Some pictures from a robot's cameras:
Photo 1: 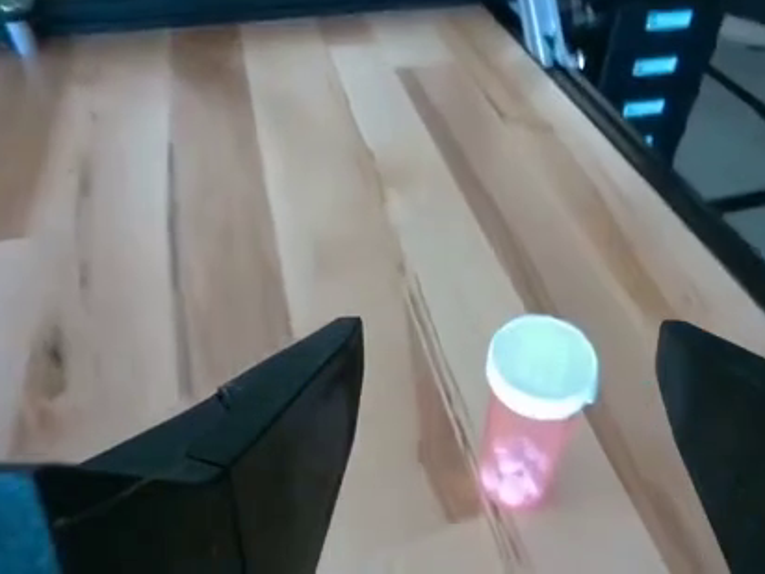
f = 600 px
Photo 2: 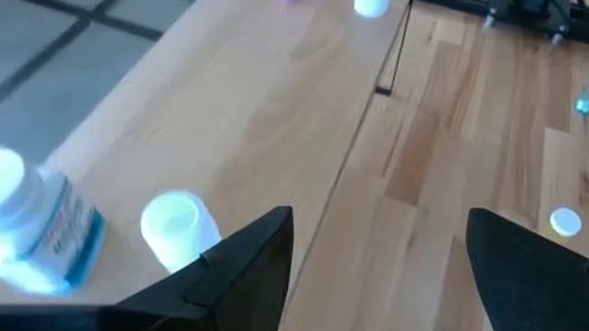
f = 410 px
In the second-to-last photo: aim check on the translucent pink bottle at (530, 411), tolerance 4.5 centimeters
Yep.

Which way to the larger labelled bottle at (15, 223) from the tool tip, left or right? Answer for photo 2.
Left, no doubt.

